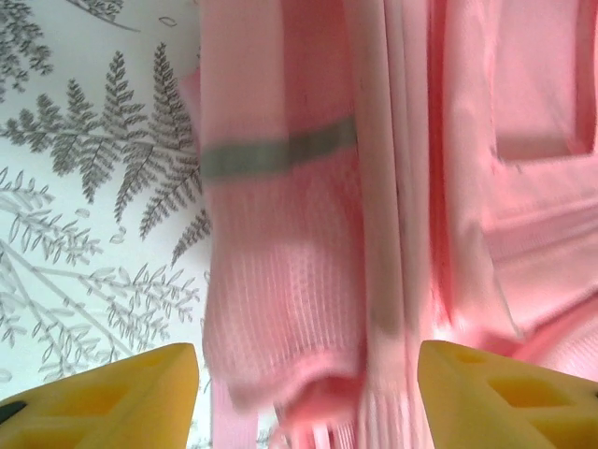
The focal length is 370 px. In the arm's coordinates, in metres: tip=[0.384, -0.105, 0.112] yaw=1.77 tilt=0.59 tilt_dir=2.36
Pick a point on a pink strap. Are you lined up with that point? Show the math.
Pink strap: pixel (234, 430)
Going straight down, the gripper lands at: (267, 322)
Error right in the picture ≈ 0.007 m (as if seen from straight overhead; perspective puts the point's pixel left of the landing spot)
Error up in the picture ≈ -0.089 m
Picture right, in the arm's axes = (cos(yaw), sin(yaw)) = (cos(1.77), sin(1.77)) = (-0.198, 0.980)
Picture up, in the arm's axes = (-sin(yaw), cos(yaw)) = (-0.980, -0.198)
Move = error right × picture right + error up × picture up = 0.007 × (-0.198, 0.980) + (-0.089) × (-0.980, -0.198) = (0.086, 0.024) m
New position = tip + move = (0.384, -0.105) + (0.086, 0.024) = (0.470, -0.081) m
Distance to move = √(0.086² + 0.024²) = 0.089 m
Lined up (within 0.02 m)? 0.089 ≥ 0.02, so no
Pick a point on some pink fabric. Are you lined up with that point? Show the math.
Pink fabric: pixel (449, 226)
Going straight down, the gripper lands at: (267, 322)
Error right in the picture ≈ 0.067 m
Error up in the picture ≈ 0.027 m
Picture right, in the arm's axes = (cos(yaw), sin(yaw)) = (cos(1.77), sin(1.77)) = (-0.198, 0.980)
Picture up, in the arm's axes = (-sin(yaw), cos(yaw)) = (-0.980, -0.198)
Move = error right × picture right + error up × picture up = 0.067 × (-0.198, 0.980) + 0.027 × (-0.980, -0.198) = (-0.040, 0.060) m
New position = tip + move = (0.384, -0.105) + (-0.040, 0.060) = (0.344, -0.045) m
Distance to move = √((-0.040)² + 0.060²) = 0.072 m
Lined up (within 0.02 m)? 0.072 ≥ 0.02, so no
